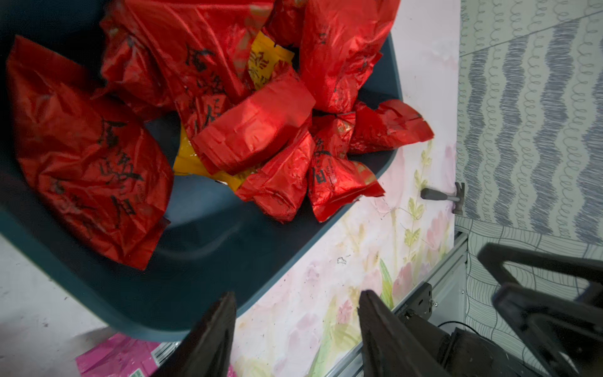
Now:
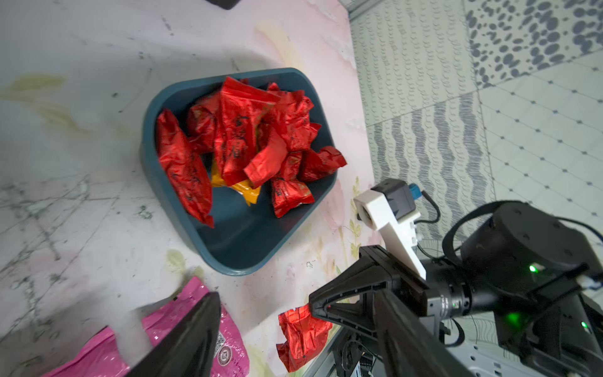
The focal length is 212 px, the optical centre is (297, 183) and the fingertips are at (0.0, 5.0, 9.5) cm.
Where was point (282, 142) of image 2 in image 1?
[303, 94]
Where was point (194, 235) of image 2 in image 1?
[89, 295]
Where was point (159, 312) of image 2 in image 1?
[103, 347]
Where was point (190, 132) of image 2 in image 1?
[101, 78]
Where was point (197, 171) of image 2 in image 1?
[132, 158]
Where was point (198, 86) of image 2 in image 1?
out of view
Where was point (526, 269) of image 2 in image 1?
out of view
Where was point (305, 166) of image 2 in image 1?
[354, 135]
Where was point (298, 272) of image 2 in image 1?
[324, 271]
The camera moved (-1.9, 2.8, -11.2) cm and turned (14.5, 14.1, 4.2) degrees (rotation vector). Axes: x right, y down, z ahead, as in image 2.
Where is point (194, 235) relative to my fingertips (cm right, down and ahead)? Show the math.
Same point in image 1: (89, 295)
Lens distortion: small
Corrected for the turn = (89, 295) rotated by (-14.5, -14.1, -4.2) degrees = (-124, 485)
Parallax in x = -124 - 194 = -318 px
Pixels from centre = -124 - 297 = -421 px
Depth = (focal length * move right - pixels from centre * move ahead) / parallax = (212 * (-1.9) - (-421) * (-11.2)) / (-318) = (-402.8 - 4715.2) / (-318) = -5118 / (-318) = 16.1 cm
Right of the camera ~ -7.8 cm
Down from the camera ~ 3.7 cm
Offset = (right, down, depth) - fingertips = (-7.8, 3.7, 16.1) - (0.0, 5.0, 9.5) = (-7.8, -1.3, 6.6) cm
Between the fingers? no
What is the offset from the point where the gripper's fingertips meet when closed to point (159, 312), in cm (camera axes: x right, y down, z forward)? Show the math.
Same point in image 1: (103, 347)
Lens distortion: small
Corrected for the turn = (103, 347) rotated by (-14.5, -14.1, -4.2) degrees = (-122, 603)
Parallax in y = 603 - 312 = 291 px
Pixels from centre = 603 - 183 = 420 px
Depth = (focal length * move down - pixels from centre * move ahead) / parallax = (212 * 2.8 - 420 * (-11.2)) / 291 = (593.6 - (-4704)) / 291 = 5297.6 / 291 = 18.2 cm
Right of the camera ~ -11.9 cm
Down from the camera ~ 10.4 cm
Offset = (right, down, depth) - fingertips = (-11.9, 10.4, 18.2) - (0.0, 5.0, 9.5) = (-11.9, 5.4, 8.7) cm
Between the fingers? no
